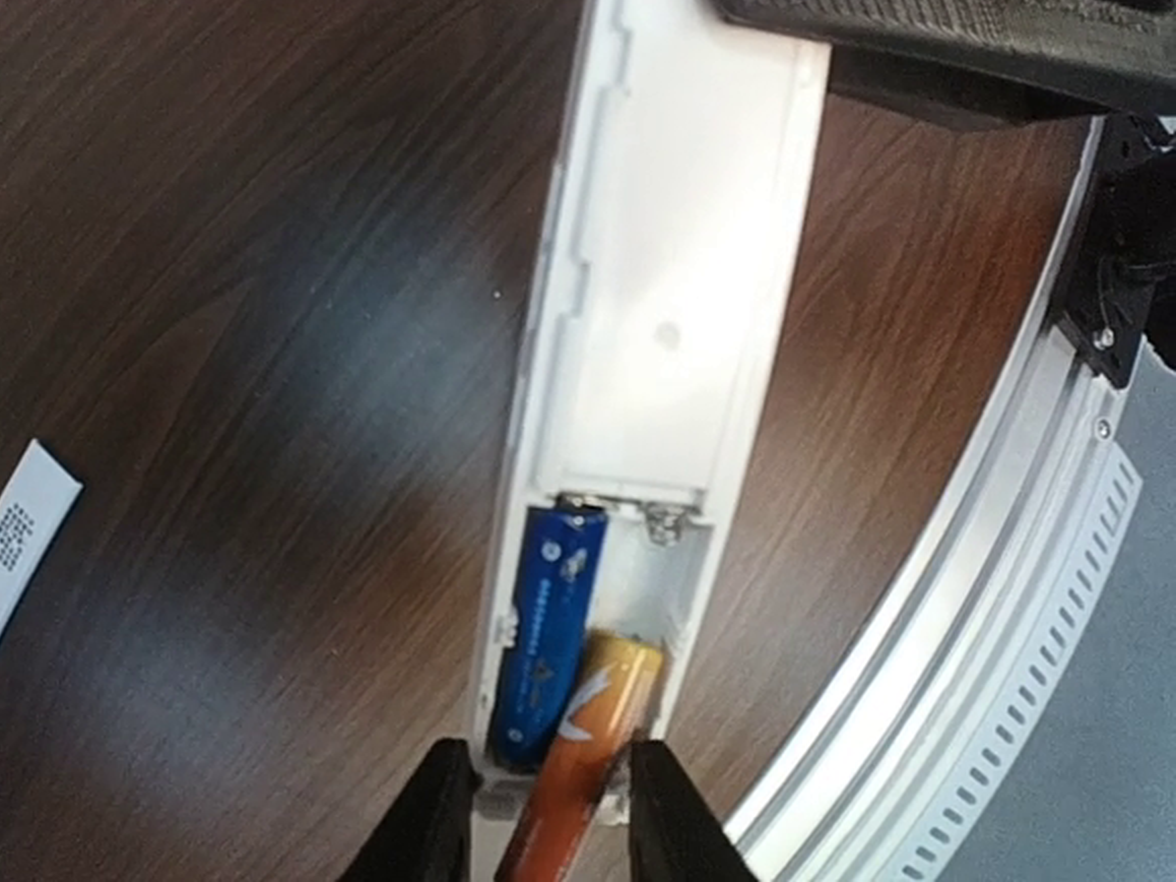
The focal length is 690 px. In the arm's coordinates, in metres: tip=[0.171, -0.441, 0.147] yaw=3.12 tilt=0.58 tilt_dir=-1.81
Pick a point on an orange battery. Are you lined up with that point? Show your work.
Orange battery: pixel (618, 673)
Where the gripper would land: (551, 769)
Gap right in the image ~ 0.009 m
Gap up in the image ~ 0.017 m
Image right, in the arm's axes = (cos(yaw), sin(yaw)) = (cos(3.12), sin(3.12)) = (-1.000, 0.022)
Image up, in the arm's axes = (-sin(yaw), cos(yaw)) = (-0.022, -1.000)
Move = gap right * image right + gap up * image up = 0.009 * (-1.000, 0.022) + 0.017 * (-0.022, -1.000) = (-0.009, -0.017) m
Target = tip + move = (0.171, -0.441) + (-0.009, -0.017) = (0.162, -0.458) m
Length of the move = sqrt((-0.009)**2 + (-0.017)**2) = 0.019 m
Lined up (within 0.02 m)? 0.019 < 0.02, so yes
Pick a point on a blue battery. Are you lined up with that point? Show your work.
Blue battery: pixel (563, 535)
Where the gripper would land: (551, 769)
Gap right in the image ~ -0.001 m
Gap up in the image ~ 0.036 m
Image right, in the arm's axes = (cos(yaw), sin(yaw)) = (cos(3.12), sin(3.12)) = (-1.000, 0.022)
Image up, in the arm's axes = (-sin(yaw), cos(yaw)) = (-0.022, -1.000)
Move = gap right * image right + gap up * image up = -0.001 * (-1.000, 0.022) + 0.036 * (-0.022, -1.000) = (0.000, -0.036) m
Target = tip + move = (0.171, -0.441) + (0.000, -0.036) = (0.171, -0.477) m
Length of the move = sqrt(0.000**2 + (-0.036)**2) = 0.036 m
Lined up (within 0.02 m)? 0.036 >= 0.02, so no
